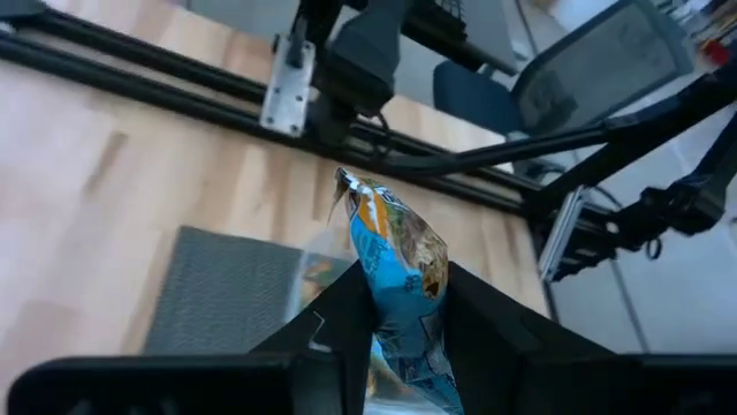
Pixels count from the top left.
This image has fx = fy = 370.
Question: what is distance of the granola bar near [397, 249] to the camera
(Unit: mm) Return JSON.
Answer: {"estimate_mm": 83}

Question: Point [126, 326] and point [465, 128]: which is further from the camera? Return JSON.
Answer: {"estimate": "point [465, 128]"}

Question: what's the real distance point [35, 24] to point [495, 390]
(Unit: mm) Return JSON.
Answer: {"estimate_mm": 538}

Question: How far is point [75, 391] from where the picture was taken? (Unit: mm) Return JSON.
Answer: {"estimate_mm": 35}

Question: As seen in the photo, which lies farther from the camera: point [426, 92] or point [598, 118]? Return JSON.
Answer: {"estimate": "point [426, 92]"}

